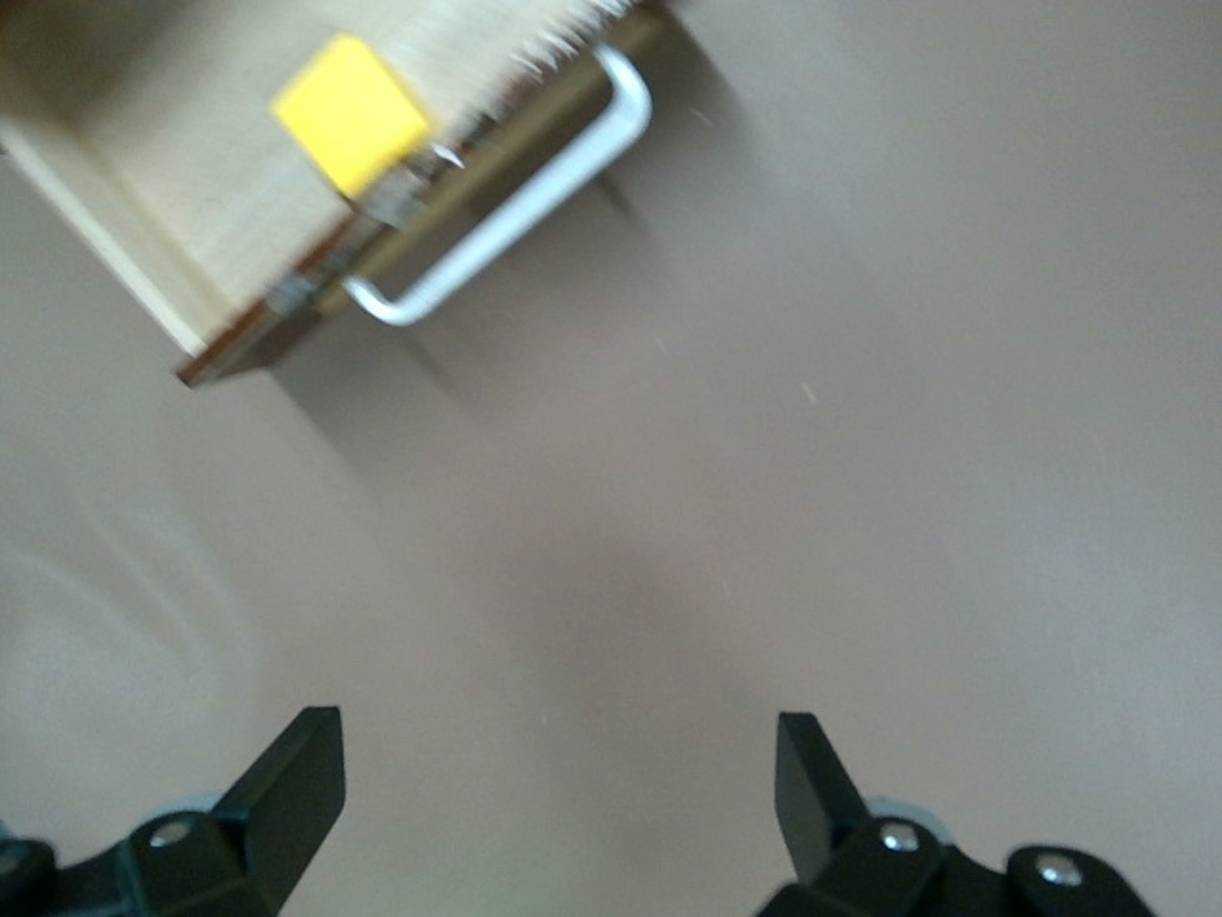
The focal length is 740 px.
Prompt: In the real world, how wide is the yellow block at (x=354, y=115)? Report lengths in inches. A rough figure will do.
Response: around 2 inches

Prompt: What is the distance between the camera and the drawer at (x=138, y=123)? Report lengths in inches. A rough figure will do.
Response: around 15 inches

